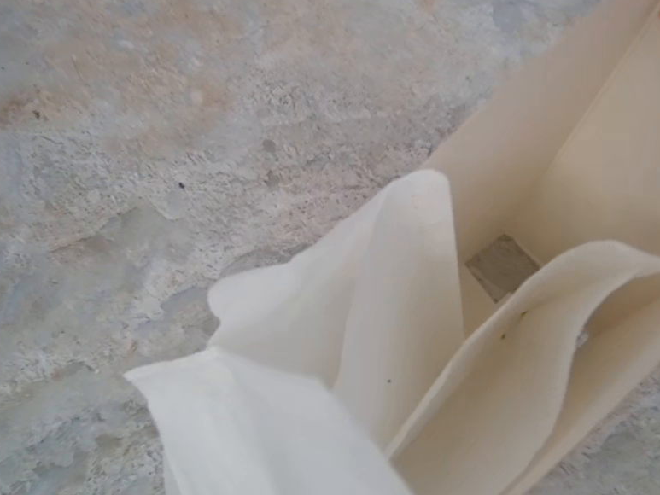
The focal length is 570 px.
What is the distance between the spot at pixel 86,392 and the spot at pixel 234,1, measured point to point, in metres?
0.161 m
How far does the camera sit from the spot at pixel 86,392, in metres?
0.212 m
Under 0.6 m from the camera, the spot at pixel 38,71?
yes
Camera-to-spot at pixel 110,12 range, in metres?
0.259 m
